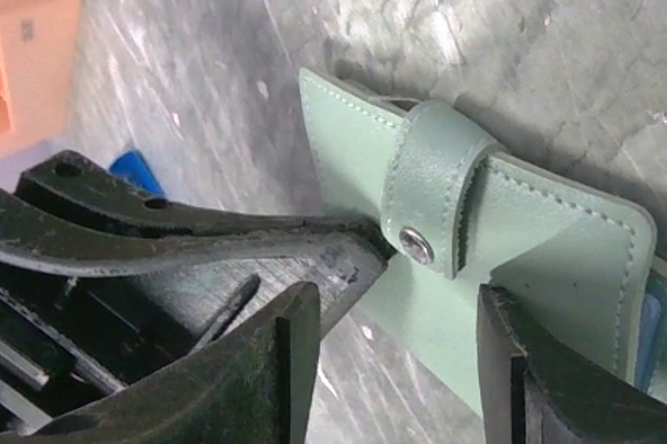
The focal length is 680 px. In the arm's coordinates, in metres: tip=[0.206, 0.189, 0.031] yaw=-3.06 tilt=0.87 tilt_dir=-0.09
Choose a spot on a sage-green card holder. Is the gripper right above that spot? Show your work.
Sage-green card holder: pixel (488, 223)
Going straight down, the gripper lands at: (450, 269)
Error right in the image ≈ 0.010 m
Error up in the image ≈ 0.020 m
Image right, in the arm's axes = (cos(yaw), sin(yaw)) = (cos(-3.06), sin(-3.06)) = (-0.997, -0.082)
Image up, in the arm's axes = (-sin(yaw), cos(yaw)) = (0.082, -0.997)
Move = error right × image right + error up × image up = 0.010 × (-0.997, -0.082) + 0.020 × (0.082, -0.997) = (-0.008, -0.021) m
Target = tip + move = (0.206, 0.189) + (-0.008, -0.021) = (0.198, 0.168) m
Distance to move = √((-0.008)² + (-0.021)²) = 0.022 m
Lined up (within 0.02 m)? 0.022 ≥ 0.02, so no
